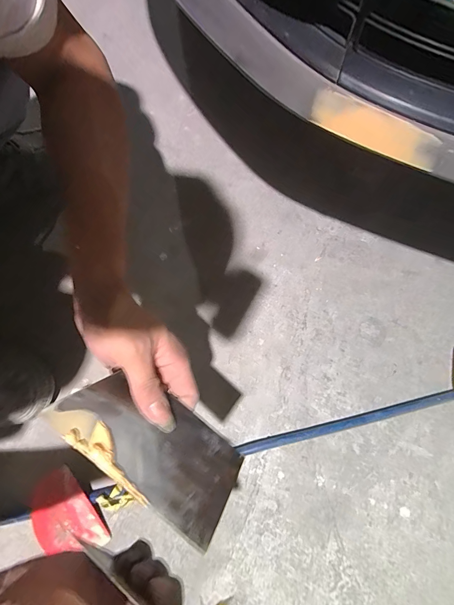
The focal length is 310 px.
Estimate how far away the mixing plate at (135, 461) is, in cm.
23.0
